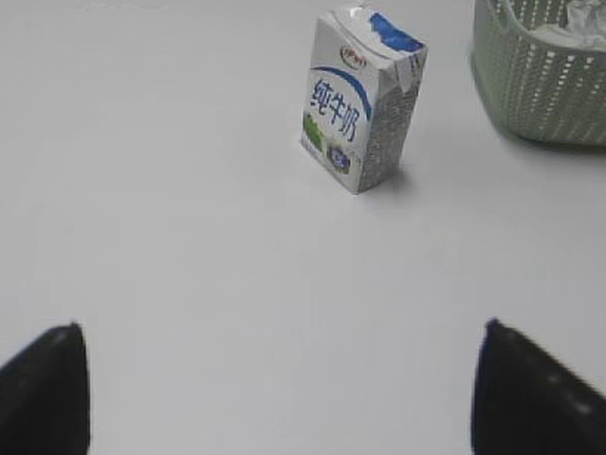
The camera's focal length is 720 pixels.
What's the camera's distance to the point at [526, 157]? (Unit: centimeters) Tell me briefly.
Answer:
The distance between the lens and the point at [526, 157] is 53.1 cm.
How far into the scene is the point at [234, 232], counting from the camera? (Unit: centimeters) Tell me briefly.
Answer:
The distance from the camera to the point at [234, 232] is 45.6 cm.
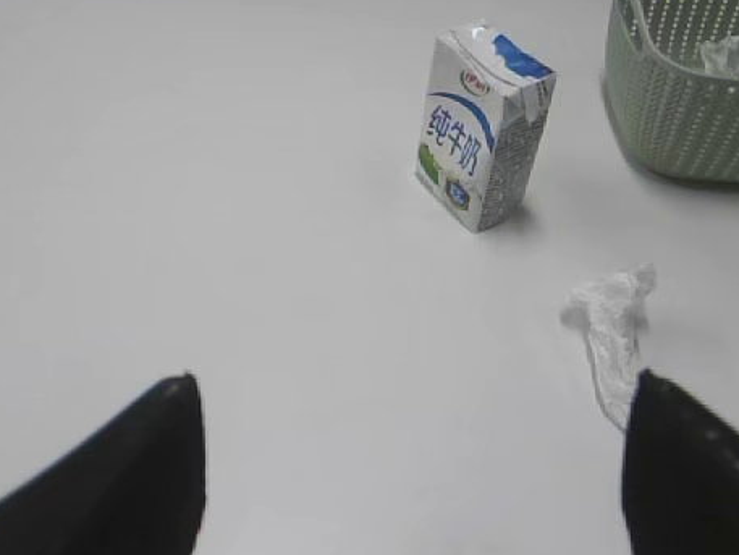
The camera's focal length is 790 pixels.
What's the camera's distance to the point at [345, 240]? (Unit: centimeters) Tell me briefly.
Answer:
The distance between the lens and the point at [345, 240] is 47.2 cm.
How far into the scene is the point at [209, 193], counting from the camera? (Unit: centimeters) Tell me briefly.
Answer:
The distance from the camera to the point at [209, 193] is 49.3 cm.
